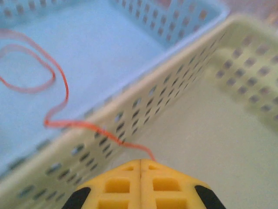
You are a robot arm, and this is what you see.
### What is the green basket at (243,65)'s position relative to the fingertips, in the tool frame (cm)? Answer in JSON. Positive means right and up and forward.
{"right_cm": 10.5, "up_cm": 3.2, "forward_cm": 10.3}

